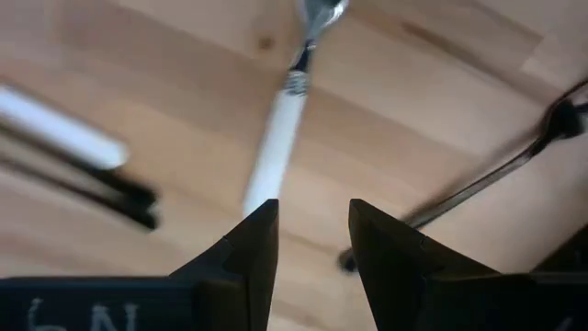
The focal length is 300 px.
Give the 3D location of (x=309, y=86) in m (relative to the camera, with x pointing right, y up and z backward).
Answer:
(0.008, 0.038, -0.147)

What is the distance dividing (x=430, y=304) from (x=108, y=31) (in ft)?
0.562

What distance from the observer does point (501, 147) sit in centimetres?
15.3

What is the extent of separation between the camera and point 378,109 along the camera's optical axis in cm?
15.1

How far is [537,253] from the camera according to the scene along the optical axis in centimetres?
18.4

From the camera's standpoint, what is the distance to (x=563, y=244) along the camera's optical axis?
17.8 cm

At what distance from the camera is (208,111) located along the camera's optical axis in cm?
16.1

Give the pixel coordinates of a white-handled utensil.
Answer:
(276, 138)

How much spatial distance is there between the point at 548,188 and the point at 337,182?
0.372ft

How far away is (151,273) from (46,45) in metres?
0.164

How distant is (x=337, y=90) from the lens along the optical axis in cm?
14.8

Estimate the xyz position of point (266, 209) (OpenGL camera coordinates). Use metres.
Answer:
(-0.008, -0.014, -0.094)

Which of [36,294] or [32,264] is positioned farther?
[32,264]

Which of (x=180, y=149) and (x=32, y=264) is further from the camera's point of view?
(x=32, y=264)

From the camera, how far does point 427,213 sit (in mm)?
177

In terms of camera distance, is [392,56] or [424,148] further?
[424,148]

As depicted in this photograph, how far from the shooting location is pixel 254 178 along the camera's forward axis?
0.175 meters

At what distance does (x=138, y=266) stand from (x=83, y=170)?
86mm
